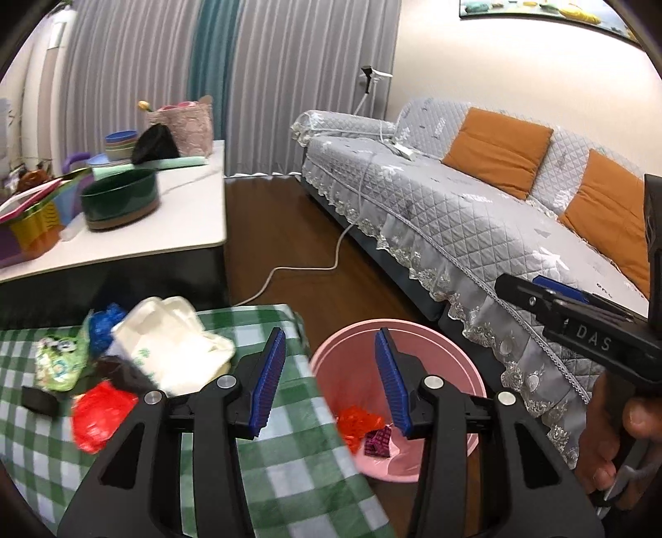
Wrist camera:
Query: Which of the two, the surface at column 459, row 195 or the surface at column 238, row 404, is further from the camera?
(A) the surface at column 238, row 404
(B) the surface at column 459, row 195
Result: B
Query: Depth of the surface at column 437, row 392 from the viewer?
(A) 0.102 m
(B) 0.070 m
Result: B
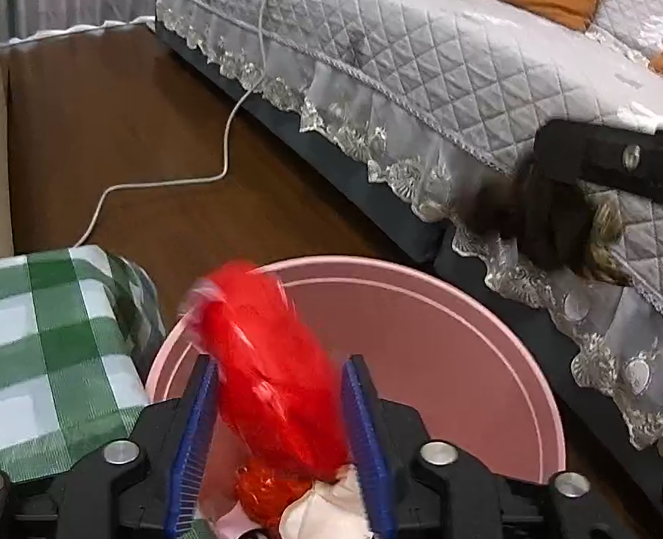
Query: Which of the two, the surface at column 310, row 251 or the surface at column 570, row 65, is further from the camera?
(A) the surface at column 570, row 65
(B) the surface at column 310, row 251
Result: B
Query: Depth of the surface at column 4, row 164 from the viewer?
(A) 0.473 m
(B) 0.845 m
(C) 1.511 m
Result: A
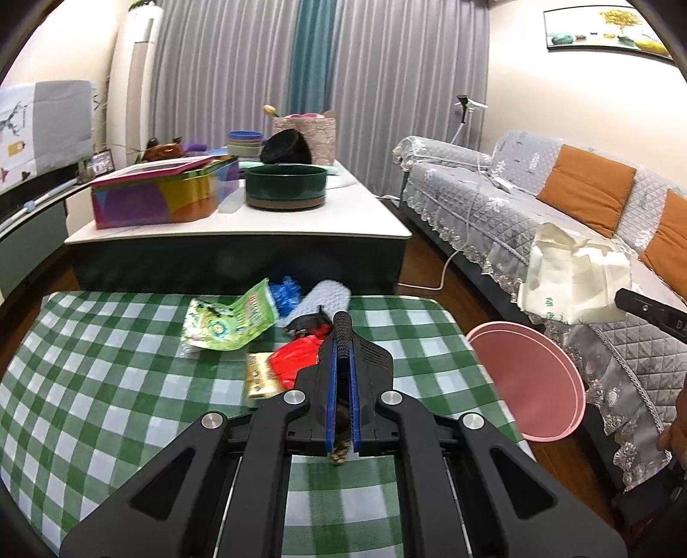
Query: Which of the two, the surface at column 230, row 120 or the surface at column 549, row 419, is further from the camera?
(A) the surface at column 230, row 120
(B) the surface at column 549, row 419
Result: A
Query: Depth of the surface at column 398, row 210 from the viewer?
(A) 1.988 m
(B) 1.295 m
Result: A
